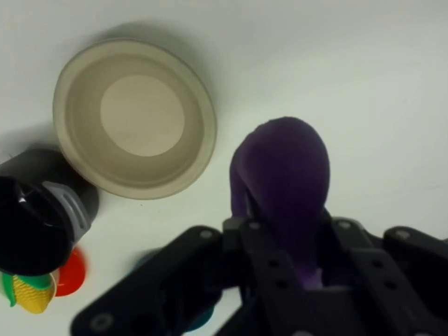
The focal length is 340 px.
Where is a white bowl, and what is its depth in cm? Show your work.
Location: (134, 116)
Endpoints: (54, 119), (215, 119)
Size in pixels = 215 - 54 = 161 px
Physical size ≈ 15.2 cm
Depth = focal length × physical size / size in pixels = 340 × 15.2 / 161 = 32.1 cm
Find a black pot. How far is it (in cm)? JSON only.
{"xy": [13, 224], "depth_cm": 36.3}
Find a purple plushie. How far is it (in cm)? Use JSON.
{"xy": [284, 163], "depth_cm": 14.9}
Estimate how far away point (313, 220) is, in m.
0.136
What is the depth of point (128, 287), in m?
0.094
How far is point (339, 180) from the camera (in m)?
0.377
